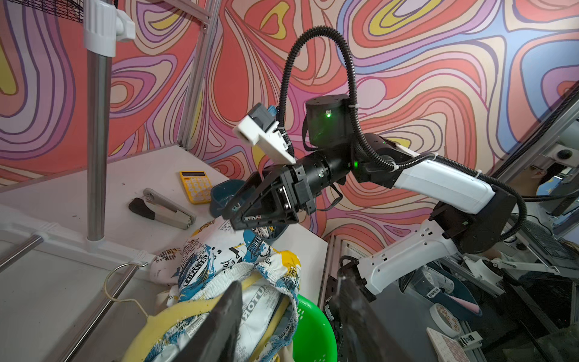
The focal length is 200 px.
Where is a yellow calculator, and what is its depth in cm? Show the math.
Pixel: (196, 180)
Endpoints: (185, 190), (209, 181)
Apparent size = sqrt((209 - 185)^2 + (190 - 181)^2) = 26 px
Actual size ≈ 8.4 cm
Depth = focal length * actual size / apparent size = 200 * 8.4 / 26 = 64.6 cm
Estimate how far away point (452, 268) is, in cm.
104.9
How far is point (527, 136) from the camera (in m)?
0.552
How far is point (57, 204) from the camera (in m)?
0.442
